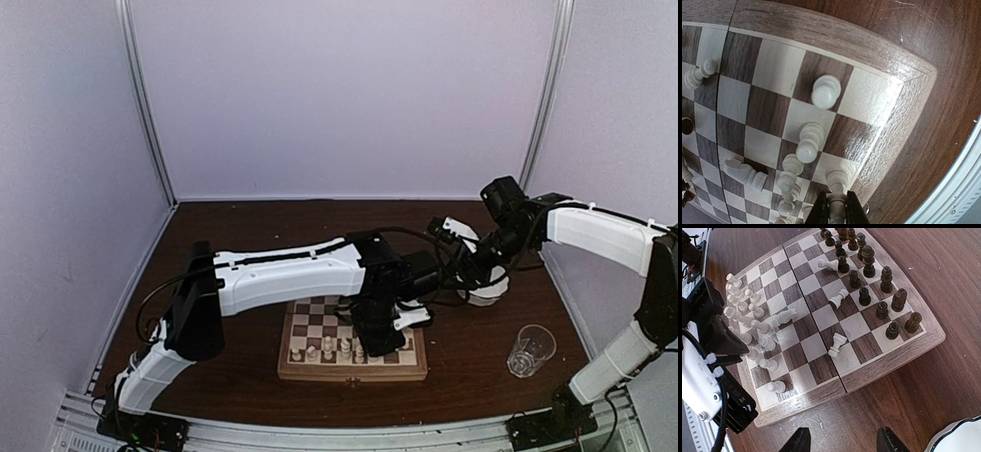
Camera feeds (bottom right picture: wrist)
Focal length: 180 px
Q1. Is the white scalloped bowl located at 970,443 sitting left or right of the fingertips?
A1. right

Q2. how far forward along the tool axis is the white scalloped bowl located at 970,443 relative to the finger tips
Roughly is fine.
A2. about 3 cm

